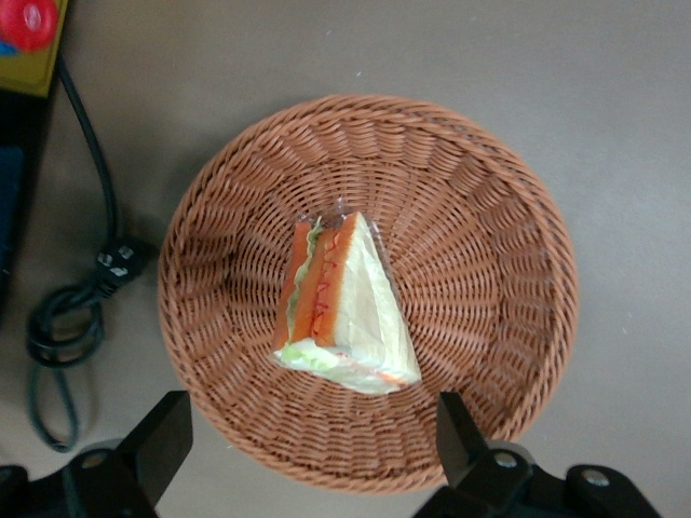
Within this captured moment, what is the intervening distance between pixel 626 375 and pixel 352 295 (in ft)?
0.862

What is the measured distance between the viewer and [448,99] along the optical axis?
1.007 ft

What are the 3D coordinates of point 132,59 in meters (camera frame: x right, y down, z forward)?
(-0.164, -0.156, 0.316)

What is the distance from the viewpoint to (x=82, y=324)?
369 millimetres

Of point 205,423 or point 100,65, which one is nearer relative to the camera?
point 100,65

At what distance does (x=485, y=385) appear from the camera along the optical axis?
12.83 inches

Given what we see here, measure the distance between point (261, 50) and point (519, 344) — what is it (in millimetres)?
290

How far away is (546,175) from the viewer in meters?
0.314

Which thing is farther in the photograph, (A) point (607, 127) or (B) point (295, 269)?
(A) point (607, 127)

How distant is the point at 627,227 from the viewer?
31.8 cm

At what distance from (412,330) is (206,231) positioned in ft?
0.568

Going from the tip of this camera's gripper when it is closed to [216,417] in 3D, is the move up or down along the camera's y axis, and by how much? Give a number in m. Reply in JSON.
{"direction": "down", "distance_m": 0.064}

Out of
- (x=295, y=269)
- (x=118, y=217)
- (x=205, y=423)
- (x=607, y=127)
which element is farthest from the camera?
(x=205, y=423)

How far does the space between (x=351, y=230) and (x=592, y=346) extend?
0.230m

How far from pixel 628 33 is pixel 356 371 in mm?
296

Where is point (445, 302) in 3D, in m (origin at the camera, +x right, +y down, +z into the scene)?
(0.075, 0.030, 0.324)

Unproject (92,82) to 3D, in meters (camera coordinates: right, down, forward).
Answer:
(-0.199, -0.141, 0.322)

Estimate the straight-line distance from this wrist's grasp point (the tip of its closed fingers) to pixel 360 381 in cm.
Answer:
12.0

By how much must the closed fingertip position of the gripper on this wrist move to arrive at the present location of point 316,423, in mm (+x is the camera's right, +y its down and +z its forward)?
(-14, 81, 188)

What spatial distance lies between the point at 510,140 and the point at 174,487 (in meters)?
0.435

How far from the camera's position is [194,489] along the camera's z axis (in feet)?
1.327

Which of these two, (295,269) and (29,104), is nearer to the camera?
(295,269)

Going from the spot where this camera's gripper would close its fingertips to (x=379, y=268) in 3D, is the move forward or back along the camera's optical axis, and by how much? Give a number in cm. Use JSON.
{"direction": "forward", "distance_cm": 12.0}

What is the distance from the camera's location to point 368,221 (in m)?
0.309

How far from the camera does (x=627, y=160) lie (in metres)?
0.308

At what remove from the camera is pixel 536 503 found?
0.097 meters

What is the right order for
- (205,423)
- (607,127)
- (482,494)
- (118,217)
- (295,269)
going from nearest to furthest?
(482,494) < (295,269) < (607,127) < (118,217) < (205,423)
